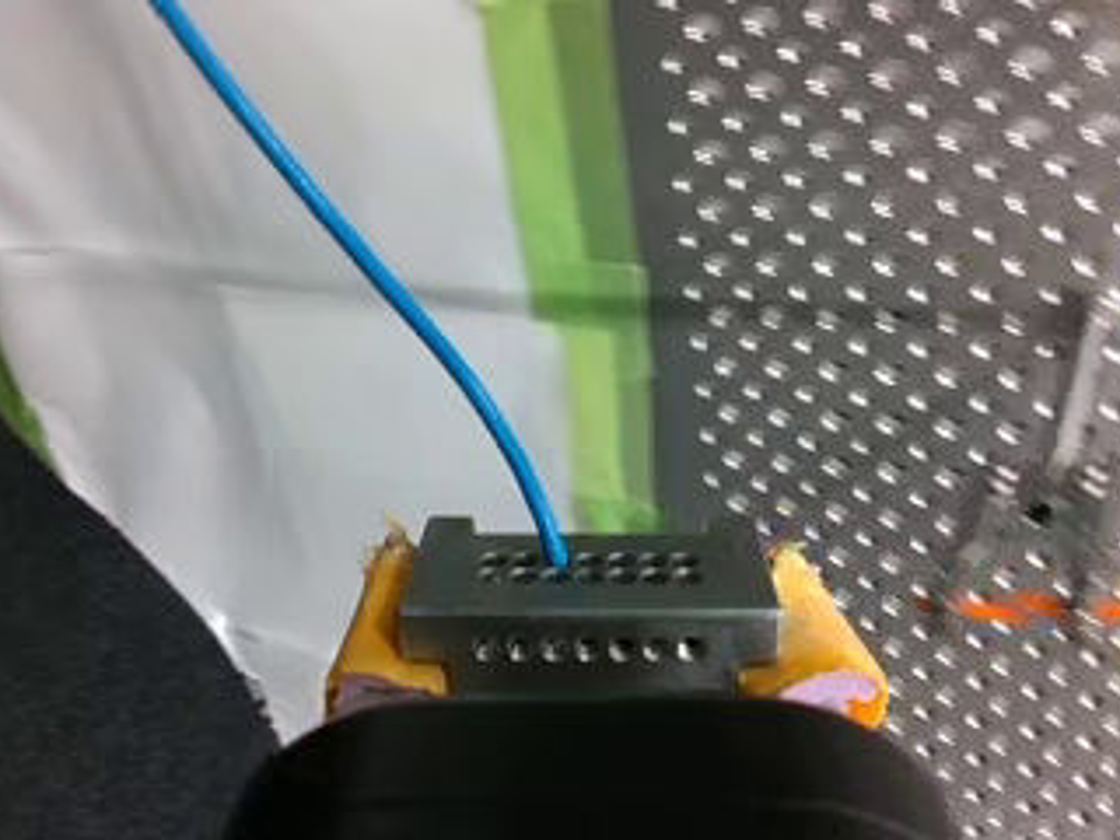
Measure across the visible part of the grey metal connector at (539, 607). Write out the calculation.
Actual size ≈ 4.1 cm
Opposite edges: (400, 607), (775, 607)
Apparent size = 775 - 400 = 375 px
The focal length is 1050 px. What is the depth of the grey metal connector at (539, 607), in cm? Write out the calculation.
Distance from the camera = focal length × actual size / apparent size = 1050 × 4.1 / 375 = 11.5 cm
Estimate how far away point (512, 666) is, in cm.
11.5
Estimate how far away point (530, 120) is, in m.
0.389
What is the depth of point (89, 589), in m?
0.657
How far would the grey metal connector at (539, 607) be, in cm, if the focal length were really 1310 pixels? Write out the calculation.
Distance from the camera = focal length × actual size / apparent size = 1310 × 4.1 / 375 = 14.3 cm
